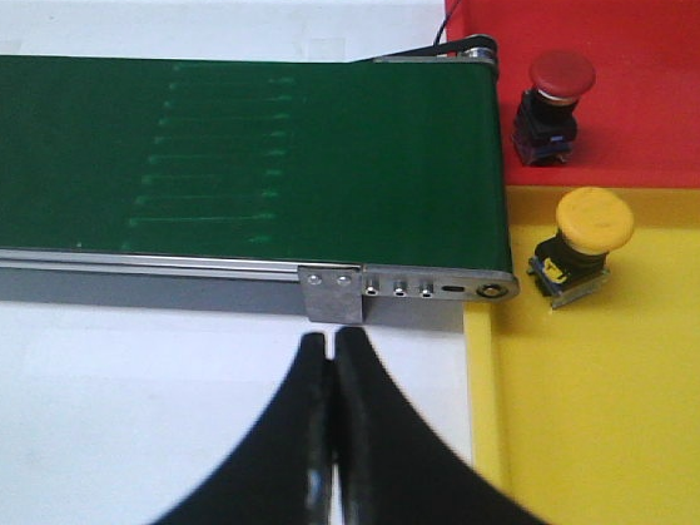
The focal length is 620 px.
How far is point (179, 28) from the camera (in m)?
0.535
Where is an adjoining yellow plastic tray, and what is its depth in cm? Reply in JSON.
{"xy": [602, 394], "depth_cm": 34.3}
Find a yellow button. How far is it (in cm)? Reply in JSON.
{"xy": [595, 221], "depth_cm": 31.7}
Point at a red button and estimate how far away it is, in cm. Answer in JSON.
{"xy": [561, 74], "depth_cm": 37.4}
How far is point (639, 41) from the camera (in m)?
0.493
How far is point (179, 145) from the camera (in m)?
0.370
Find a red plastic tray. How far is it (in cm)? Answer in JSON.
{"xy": [641, 1], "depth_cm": 51.7}
